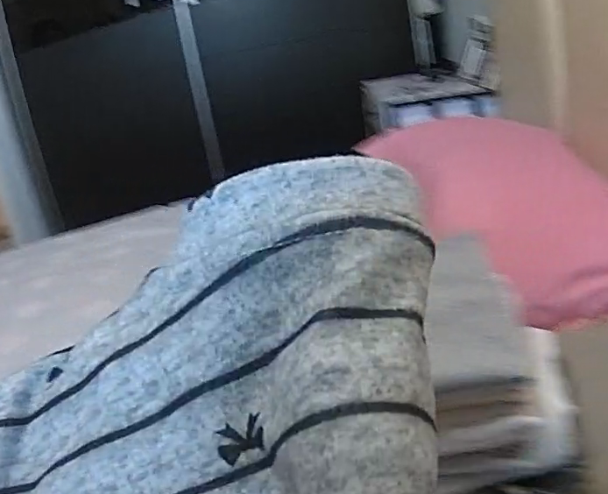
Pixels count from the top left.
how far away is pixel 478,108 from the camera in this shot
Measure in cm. 182.7 cm
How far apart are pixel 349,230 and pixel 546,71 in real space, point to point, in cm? 147.9 cm
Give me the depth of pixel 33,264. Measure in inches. 61.7 in
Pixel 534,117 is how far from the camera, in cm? 159.4 cm
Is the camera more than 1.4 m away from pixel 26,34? yes
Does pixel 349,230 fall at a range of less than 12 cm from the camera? no
